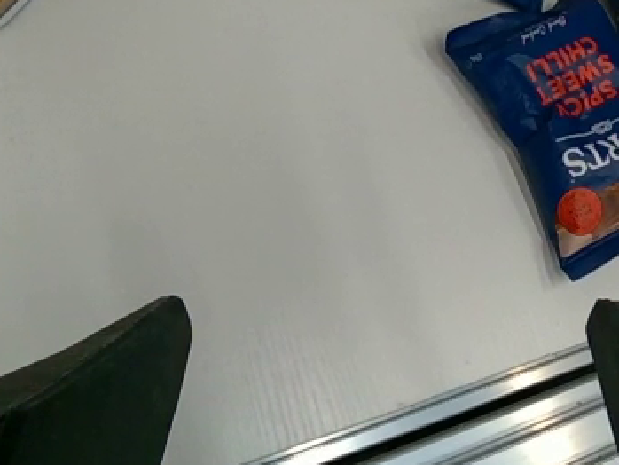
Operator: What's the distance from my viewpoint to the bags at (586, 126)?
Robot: 0.437 meters
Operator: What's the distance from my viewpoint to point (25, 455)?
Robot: 0.088 meters
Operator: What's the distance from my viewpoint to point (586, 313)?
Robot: 0.438 meters
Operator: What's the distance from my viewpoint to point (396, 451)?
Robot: 0.389 meters
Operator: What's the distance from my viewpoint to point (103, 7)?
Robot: 0.424 meters
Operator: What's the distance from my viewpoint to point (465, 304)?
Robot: 0.421 meters
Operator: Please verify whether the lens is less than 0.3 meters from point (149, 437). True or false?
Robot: true
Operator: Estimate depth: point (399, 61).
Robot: 0.459 meters
